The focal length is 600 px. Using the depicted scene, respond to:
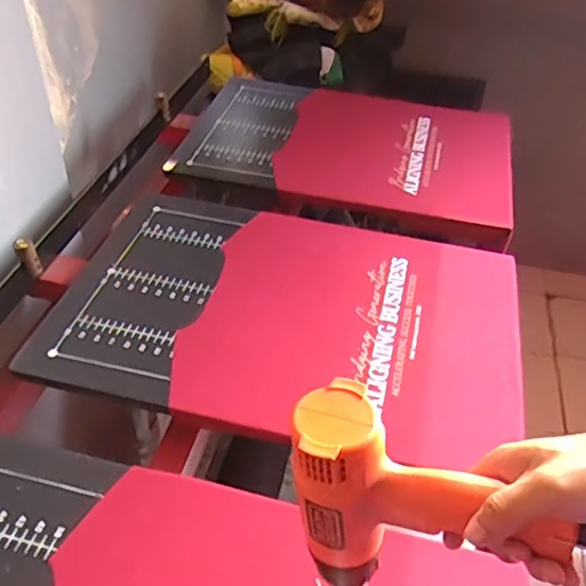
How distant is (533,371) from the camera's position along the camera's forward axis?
212.8 cm

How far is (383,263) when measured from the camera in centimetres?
90.6

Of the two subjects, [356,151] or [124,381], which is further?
[356,151]

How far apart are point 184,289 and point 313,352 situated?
0.21 m

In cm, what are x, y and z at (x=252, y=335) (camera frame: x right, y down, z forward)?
(-5.3, 5.6, 78.1)

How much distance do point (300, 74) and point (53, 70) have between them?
1.975ft

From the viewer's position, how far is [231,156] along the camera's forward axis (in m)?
1.14

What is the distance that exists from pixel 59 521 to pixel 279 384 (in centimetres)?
27.8

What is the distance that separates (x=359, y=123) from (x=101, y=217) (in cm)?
55.3

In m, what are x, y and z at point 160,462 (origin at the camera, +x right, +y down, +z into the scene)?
(-0.153, 0.195, 0.695)

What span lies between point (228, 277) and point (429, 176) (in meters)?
0.48

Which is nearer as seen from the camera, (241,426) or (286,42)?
(241,426)

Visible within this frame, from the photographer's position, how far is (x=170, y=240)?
0.93 metres

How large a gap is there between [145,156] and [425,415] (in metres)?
0.79

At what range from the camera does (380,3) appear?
58.35 inches

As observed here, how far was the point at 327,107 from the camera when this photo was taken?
1271 millimetres

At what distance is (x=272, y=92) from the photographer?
1.34 metres

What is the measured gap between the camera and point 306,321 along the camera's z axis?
811mm

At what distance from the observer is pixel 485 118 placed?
128.3 centimetres

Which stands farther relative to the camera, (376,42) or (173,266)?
(376,42)

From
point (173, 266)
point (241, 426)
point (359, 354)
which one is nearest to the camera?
point (241, 426)

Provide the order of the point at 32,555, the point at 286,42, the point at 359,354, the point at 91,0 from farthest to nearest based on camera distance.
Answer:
the point at 286,42, the point at 91,0, the point at 359,354, the point at 32,555

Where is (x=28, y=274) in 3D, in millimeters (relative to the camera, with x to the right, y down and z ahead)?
(-362, -25, 824)
